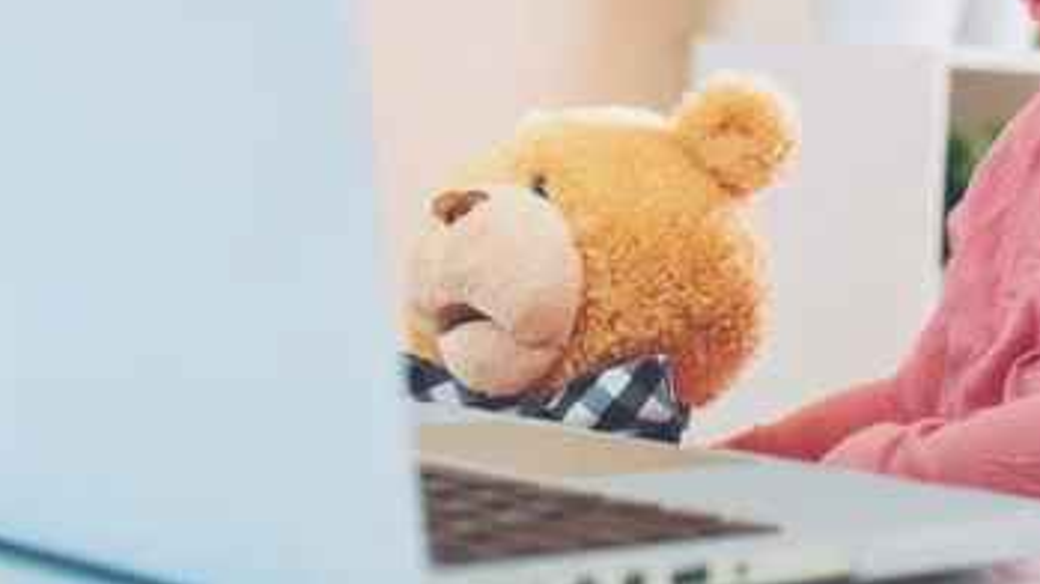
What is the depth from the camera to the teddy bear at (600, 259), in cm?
99.8
